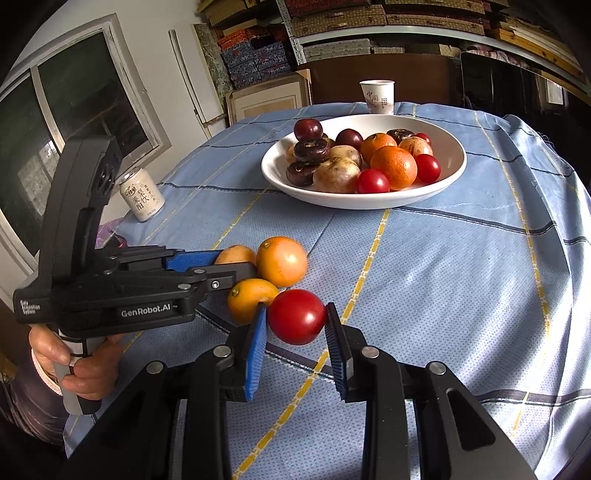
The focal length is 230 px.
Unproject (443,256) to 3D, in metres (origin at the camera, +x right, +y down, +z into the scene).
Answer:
(0.118, 0.004, 0.157)

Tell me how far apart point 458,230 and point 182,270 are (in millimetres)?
246

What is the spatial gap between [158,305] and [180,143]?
5.005 ft

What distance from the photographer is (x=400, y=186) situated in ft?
0.64

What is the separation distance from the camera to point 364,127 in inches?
12.91

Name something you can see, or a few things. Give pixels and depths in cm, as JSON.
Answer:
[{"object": "red tomato", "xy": [296, 316], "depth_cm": 10.5}]

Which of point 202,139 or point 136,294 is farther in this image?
point 202,139

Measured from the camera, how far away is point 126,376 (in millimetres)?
142

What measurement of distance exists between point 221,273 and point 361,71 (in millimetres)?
1321

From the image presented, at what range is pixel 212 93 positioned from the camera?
1.26 m

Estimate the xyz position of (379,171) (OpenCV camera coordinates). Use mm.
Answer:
(73, -71, 184)

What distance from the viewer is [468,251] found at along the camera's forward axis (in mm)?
151

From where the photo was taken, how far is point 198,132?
1311 mm

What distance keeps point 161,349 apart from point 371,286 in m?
0.18

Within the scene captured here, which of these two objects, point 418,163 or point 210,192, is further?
point 210,192

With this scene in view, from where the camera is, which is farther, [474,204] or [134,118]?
[134,118]

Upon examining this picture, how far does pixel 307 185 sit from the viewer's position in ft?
0.81

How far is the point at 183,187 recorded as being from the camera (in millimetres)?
398
